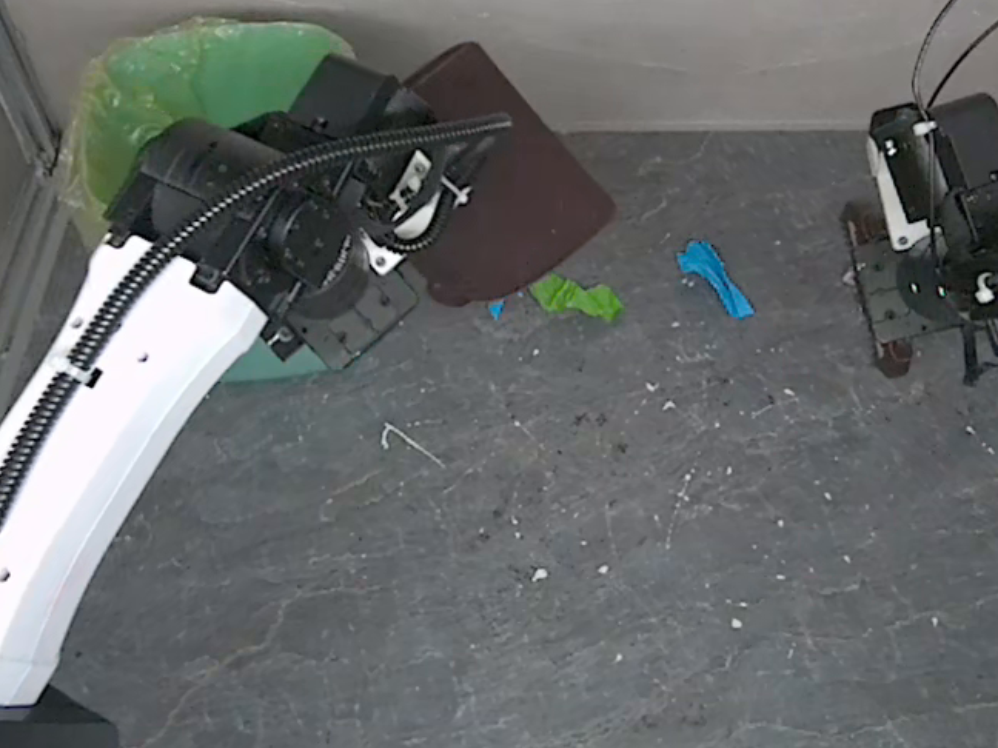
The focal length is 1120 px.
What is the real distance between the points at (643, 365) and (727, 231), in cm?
18.8
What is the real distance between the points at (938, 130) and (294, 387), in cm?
64.2
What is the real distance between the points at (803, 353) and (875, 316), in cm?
33.7
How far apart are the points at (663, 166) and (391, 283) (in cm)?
61.0
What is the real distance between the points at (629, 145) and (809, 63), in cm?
21.1
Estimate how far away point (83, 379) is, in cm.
43.9
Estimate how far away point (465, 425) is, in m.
1.009
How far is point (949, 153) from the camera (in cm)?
60.7
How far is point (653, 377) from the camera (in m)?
1.038
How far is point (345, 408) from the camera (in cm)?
101.8
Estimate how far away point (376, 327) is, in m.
0.644
